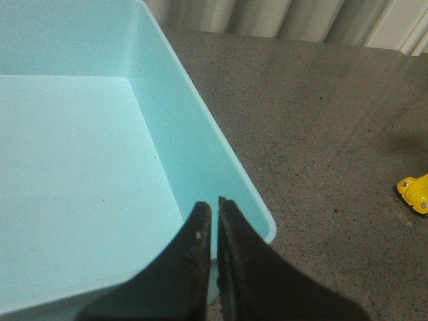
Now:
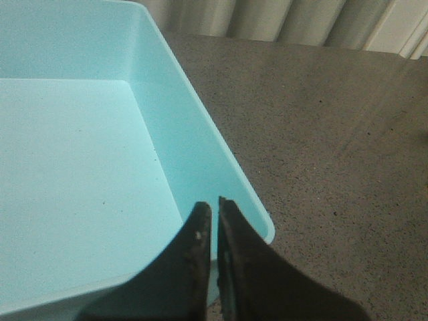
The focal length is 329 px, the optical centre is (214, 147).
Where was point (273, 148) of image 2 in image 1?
[274, 145]
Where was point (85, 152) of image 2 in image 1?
[85, 150]
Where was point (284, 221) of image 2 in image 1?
[285, 218]
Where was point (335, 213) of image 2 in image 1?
[336, 210]
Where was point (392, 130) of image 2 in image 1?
[392, 127]
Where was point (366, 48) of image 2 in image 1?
[366, 44]
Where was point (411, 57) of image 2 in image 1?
[412, 54]
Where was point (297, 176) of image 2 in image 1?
[297, 174]
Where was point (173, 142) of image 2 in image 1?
[173, 139]
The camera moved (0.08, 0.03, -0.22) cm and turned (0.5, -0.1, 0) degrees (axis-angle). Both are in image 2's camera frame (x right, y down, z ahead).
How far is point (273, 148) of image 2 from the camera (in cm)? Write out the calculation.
Same point in image 1: (274, 145)
Lens distortion: small
Corrected for the turn = (274, 145) rotated by (-0.5, 0.1, 0) degrees = (275, 148)
Shift in x = 275 - 273 = 2 px, too small to triangulate
Estimated depth ≈ 41.1 cm
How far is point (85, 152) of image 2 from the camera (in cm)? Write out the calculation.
Same point in image 1: (85, 150)
Lens distortion: small
Corrected for the turn = (85, 150) rotated by (-0.5, 0.1, 0) degrees = (86, 153)
Shift in x = 86 - 85 = 1 px, too small to triangulate
Estimated depth ≈ 31.4 cm
